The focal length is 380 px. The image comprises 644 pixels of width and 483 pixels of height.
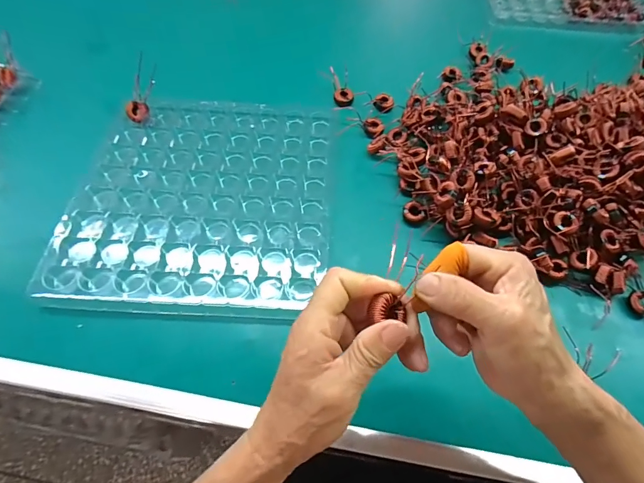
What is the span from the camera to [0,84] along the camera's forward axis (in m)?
0.551

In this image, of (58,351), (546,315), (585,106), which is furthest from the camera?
(585,106)

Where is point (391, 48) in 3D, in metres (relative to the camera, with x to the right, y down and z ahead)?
(0.143, -0.391, 0.766)

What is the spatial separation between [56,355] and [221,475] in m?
0.236

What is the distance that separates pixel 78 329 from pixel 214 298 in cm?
13.0

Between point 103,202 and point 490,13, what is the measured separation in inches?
26.80

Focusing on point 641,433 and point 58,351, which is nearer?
point 641,433

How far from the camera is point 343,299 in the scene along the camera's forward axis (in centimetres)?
23.8

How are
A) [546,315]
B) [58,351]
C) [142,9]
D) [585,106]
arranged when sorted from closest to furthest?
[546,315], [58,351], [585,106], [142,9]

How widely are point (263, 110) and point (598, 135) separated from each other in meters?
0.416

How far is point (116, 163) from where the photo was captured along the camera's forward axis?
0.486 metres

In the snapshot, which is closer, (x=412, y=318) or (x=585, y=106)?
(x=412, y=318)

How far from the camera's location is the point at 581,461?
0.248 m

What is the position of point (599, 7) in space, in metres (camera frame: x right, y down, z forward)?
(0.476, -0.400, 0.616)

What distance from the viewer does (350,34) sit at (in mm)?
841

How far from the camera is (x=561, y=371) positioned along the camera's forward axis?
0.221 m

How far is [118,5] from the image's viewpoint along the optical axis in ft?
2.401

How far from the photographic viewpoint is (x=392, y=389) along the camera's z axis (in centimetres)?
36.4

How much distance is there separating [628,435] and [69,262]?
1.618ft

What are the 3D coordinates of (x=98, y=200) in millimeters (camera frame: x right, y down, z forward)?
(-248, -46, 452)

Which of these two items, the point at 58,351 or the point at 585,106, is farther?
the point at 585,106

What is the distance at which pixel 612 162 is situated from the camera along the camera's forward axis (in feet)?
1.293

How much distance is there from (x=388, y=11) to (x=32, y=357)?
33.70 inches
